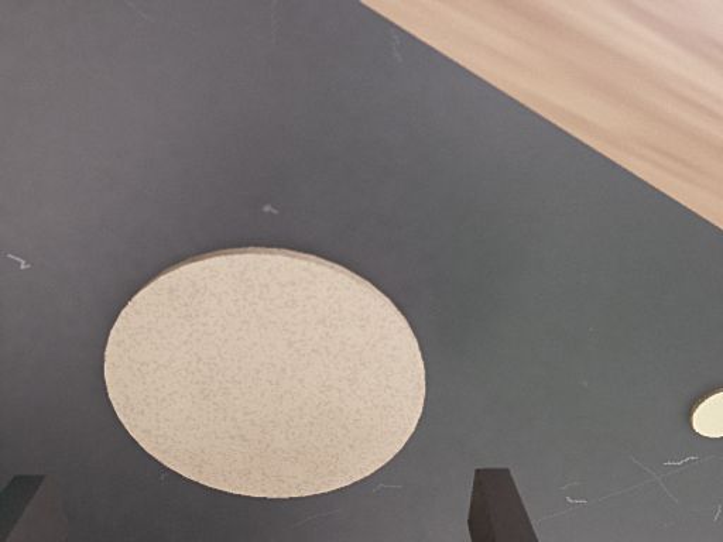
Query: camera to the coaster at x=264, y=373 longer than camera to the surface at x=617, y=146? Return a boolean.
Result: True
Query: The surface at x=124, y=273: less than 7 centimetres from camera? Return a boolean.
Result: False
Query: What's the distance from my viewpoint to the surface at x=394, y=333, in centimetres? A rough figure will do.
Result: It's about 16 centimetres away.
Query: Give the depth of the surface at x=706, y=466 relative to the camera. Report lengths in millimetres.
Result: That's 192 millimetres.
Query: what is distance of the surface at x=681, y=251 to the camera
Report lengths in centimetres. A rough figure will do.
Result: Close to 15 centimetres.
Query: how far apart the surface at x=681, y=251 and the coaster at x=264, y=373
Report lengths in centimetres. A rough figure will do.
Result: Close to 13 centimetres.
